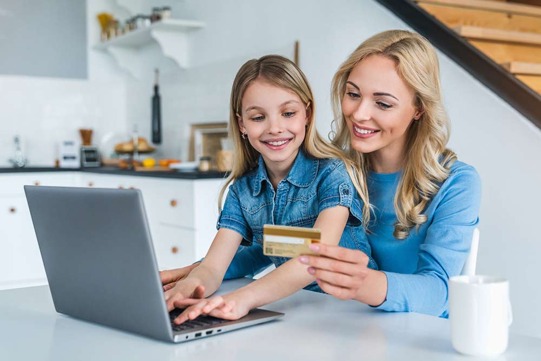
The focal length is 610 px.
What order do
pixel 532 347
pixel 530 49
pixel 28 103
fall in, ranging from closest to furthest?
pixel 532 347 < pixel 530 49 < pixel 28 103

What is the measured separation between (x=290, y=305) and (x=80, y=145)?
150 inches

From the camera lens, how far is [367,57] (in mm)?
1353

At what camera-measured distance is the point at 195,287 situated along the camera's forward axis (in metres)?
1.13

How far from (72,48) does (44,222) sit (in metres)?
4.14

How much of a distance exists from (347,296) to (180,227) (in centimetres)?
218

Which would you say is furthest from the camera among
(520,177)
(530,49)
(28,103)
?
(28,103)

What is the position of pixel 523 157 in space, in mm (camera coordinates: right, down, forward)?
(836, -75, 1995)

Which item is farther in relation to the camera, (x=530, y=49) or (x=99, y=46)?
(x=99, y=46)

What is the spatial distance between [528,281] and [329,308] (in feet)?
4.13

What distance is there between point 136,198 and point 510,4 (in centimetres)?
261

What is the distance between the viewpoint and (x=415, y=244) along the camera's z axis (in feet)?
4.52

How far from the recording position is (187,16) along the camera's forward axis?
3.92 metres

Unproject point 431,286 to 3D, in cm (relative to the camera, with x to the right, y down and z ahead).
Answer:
(30, 20, 114)

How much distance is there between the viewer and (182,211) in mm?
3010

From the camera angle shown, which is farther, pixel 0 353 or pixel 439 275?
pixel 439 275

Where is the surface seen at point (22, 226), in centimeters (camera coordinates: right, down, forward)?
(-158, 29, 384)

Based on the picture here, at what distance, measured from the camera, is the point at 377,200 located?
4.71 feet

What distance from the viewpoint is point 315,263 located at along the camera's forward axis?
0.86 metres

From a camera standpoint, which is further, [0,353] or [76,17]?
[76,17]

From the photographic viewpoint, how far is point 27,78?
4.57m

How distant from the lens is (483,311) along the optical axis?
76 centimetres

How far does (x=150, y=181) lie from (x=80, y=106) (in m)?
1.85
